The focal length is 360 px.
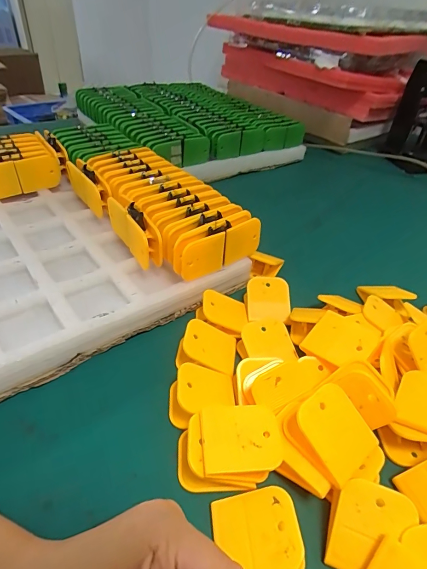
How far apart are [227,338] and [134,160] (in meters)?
0.311

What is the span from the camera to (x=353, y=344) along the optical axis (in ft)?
1.014

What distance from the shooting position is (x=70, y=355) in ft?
1.051

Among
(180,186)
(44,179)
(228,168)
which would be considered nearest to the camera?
(180,186)

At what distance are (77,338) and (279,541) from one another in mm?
219

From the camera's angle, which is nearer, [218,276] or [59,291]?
[59,291]

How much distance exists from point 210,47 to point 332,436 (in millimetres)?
1083

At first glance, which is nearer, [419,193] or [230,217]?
[230,217]

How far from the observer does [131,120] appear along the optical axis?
691mm

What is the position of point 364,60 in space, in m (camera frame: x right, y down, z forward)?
(0.315, -0.470, 0.744)

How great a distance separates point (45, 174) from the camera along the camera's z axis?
1.709ft

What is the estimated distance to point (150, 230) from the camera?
1.311ft

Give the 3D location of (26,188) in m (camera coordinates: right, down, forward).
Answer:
(-0.272, -0.140, 0.518)

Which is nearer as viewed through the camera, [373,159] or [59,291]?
[59,291]

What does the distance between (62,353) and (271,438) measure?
190mm

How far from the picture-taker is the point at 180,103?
2.581ft

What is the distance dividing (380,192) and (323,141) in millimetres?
188

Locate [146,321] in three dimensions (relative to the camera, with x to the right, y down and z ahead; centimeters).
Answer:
(-6.8, 3.8, 36.1)

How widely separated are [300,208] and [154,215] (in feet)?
0.971

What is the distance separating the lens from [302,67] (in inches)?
32.12

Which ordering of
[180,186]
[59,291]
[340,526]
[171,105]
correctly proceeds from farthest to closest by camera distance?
[171,105] → [180,186] → [59,291] → [340,526]

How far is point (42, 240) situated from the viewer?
463 millimetres

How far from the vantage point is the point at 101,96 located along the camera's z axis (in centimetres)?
78.8
